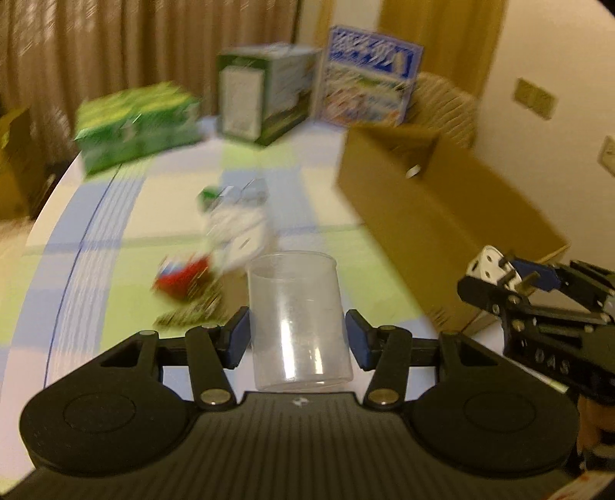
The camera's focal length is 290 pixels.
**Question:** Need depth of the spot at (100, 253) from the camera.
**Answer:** The camera is 0.328 m from the spot at (100, 253).

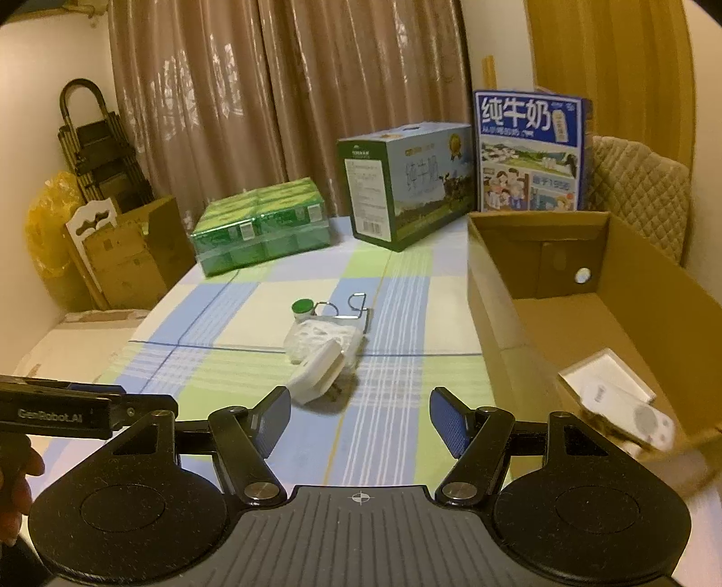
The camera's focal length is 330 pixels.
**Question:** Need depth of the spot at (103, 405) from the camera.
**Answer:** The camera is 0.127 m from the spot at (103, 405).

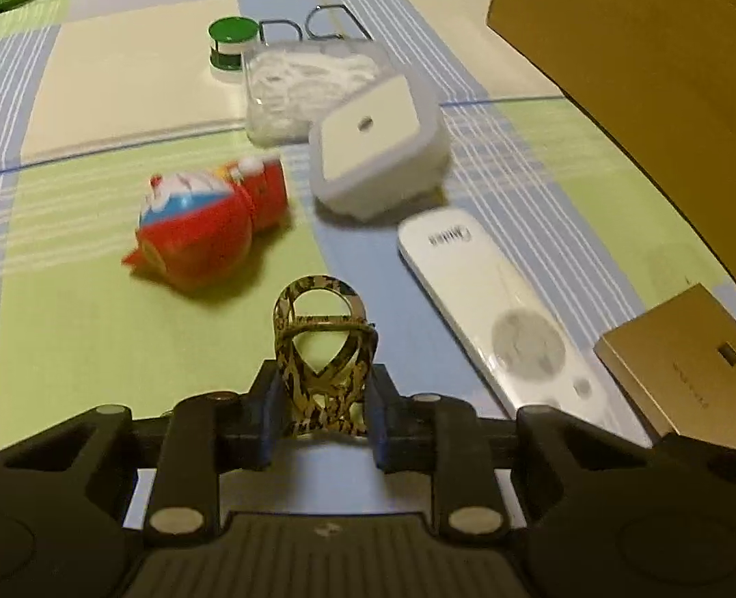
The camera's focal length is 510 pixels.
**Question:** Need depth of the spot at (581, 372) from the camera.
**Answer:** The camera is 0.187 m from the spot at (581, 372).

